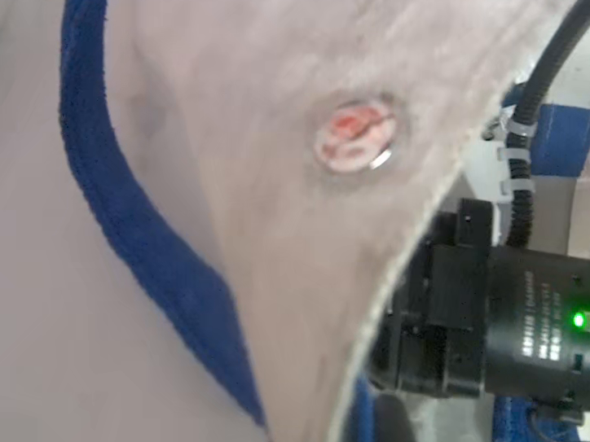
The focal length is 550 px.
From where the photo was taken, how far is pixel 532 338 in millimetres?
191

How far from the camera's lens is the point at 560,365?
19.2 cm

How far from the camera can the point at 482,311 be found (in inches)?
7.24

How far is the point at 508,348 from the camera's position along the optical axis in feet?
0.630

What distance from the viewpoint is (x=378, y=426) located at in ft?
0.263

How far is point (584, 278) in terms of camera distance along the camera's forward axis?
19.7 cm
